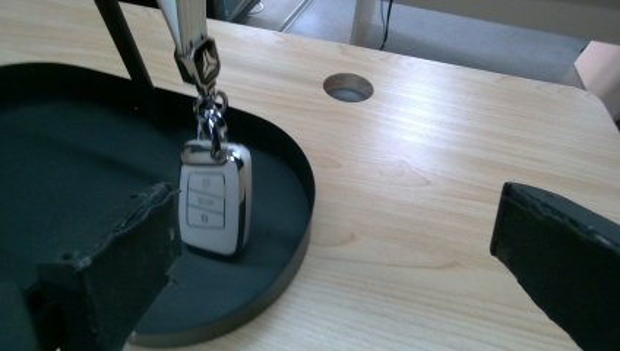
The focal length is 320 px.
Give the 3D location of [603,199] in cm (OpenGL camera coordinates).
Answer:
(21.9, -1.8, -23.5)

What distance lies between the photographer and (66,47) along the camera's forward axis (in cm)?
33.4

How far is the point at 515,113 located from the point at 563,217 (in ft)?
0.92

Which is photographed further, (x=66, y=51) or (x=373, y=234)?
(x=66, y=51)

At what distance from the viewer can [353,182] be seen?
0.23 meters

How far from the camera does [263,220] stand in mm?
205

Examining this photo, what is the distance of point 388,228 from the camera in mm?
208

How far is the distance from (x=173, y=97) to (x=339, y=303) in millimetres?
187

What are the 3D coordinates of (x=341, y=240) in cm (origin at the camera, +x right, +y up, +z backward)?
(2.0, -4.1, -20.1)

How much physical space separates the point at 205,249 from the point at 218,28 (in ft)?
0.97

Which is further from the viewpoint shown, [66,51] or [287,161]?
[66,51]

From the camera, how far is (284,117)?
27.6cm

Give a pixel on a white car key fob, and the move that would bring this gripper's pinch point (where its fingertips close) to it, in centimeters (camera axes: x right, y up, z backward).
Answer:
(214,198), offset (-5.7, -0.5, -4.8)

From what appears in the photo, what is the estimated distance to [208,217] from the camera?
0.548ft

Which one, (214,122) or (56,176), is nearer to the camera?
(214,122)

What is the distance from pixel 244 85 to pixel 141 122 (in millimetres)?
98

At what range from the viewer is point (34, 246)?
0.19m

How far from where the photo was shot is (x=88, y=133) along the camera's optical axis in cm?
24.8
